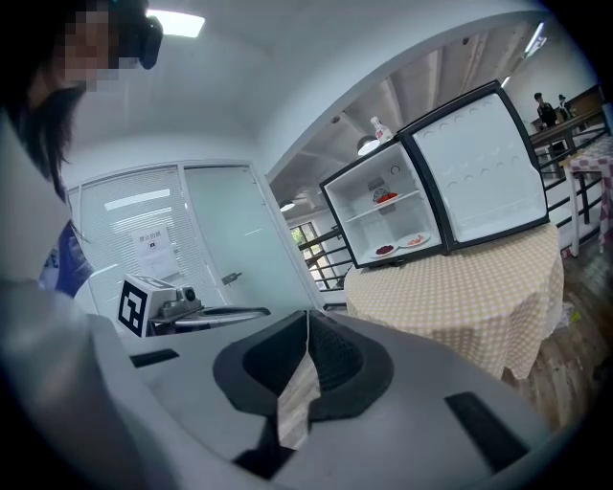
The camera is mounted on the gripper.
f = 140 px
- the point at <394, 122> depth: 3.0 metres
- Euclidean the point at <313, 136>–the bottle at <382, 129>: 1.3 metres
- camera depth of the bottle at <382, 129>: 0.6 metres
